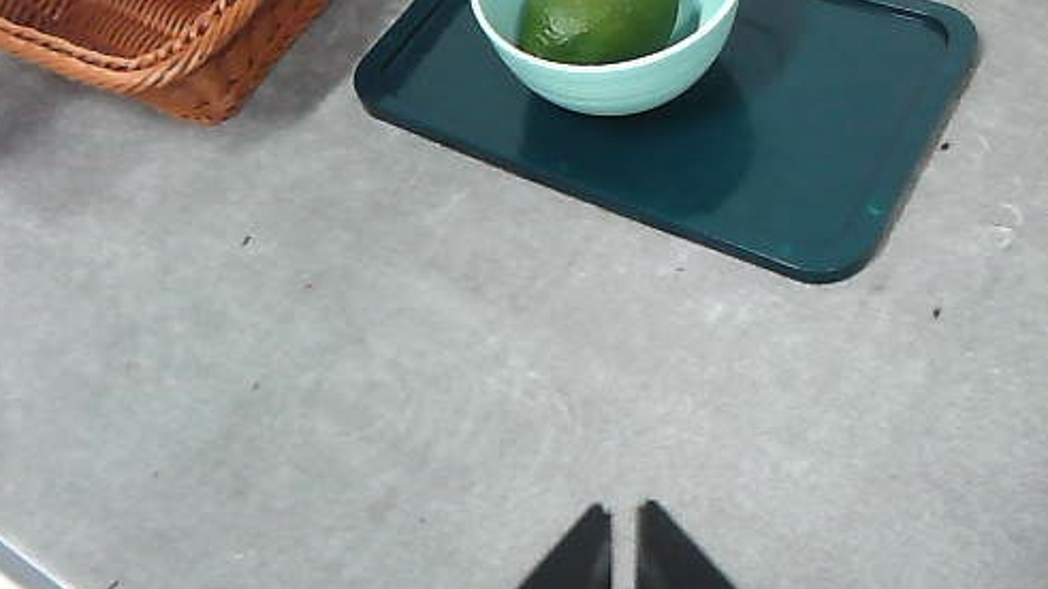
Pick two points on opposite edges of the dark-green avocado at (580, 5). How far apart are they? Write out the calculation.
Actual size ≈ 6.8 cm
Endpoints: (524, 5), (677, 5)
Apparent size = 677 - 524 = 153 px
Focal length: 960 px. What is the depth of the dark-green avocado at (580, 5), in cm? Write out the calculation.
Depth = focal length × actual size / apparent size = 960 × 6.8 / 153 = 42.7 cm
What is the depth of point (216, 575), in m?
0.354
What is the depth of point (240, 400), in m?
0.392
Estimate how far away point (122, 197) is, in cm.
45.9
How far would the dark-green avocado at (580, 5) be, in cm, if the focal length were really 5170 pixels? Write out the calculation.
Depth = focal length × actual size / apparent size = 5170 × 6.8 / 153 = 229.8 cm
